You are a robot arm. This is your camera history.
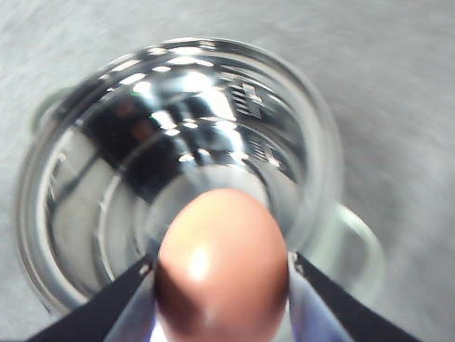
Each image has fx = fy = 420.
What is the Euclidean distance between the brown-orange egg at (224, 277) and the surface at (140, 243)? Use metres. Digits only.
0.305
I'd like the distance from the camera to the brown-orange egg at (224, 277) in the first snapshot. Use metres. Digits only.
0.109
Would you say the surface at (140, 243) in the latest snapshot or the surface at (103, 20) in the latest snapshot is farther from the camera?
surface at (103, 20) in the latest snapshot
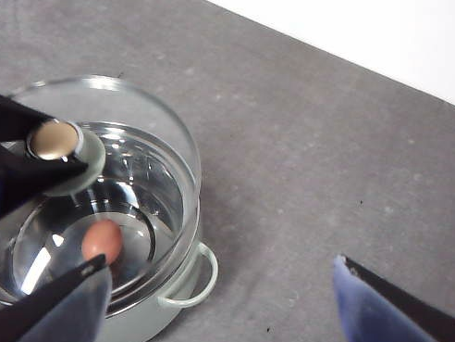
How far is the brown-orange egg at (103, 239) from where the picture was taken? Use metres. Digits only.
0.454
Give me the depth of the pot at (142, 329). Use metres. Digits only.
0.424
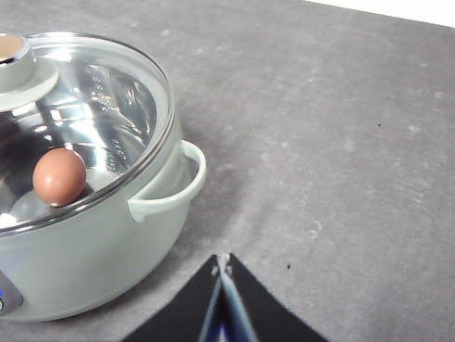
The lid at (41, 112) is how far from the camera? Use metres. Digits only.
0.421
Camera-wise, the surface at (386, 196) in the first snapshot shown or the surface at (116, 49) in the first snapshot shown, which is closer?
surface at (386, 196) in the first snapshot shown
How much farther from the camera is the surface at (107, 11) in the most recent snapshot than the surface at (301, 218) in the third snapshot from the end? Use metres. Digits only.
0.482
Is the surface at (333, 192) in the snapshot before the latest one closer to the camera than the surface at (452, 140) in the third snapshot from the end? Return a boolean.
false
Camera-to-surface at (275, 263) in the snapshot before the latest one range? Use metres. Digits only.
0.546
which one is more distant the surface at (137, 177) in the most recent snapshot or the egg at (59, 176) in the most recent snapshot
egg at (59, 176) in the most recent snapshot
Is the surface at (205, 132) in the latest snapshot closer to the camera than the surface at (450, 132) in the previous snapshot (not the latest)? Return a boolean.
true
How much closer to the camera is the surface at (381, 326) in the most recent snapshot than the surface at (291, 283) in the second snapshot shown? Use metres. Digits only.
0.187
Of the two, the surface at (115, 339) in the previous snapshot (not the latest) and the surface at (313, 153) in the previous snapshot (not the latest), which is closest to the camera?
surface at (115, 339) in the previous snapshot (not the latest)
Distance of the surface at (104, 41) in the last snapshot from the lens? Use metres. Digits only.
0.391
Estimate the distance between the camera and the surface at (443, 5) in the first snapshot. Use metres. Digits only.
0.477
